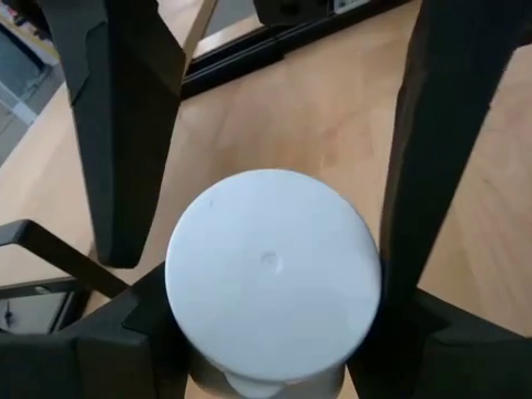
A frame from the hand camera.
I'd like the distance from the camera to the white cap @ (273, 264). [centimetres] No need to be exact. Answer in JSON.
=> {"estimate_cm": 6}
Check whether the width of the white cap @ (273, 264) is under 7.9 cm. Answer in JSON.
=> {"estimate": true}
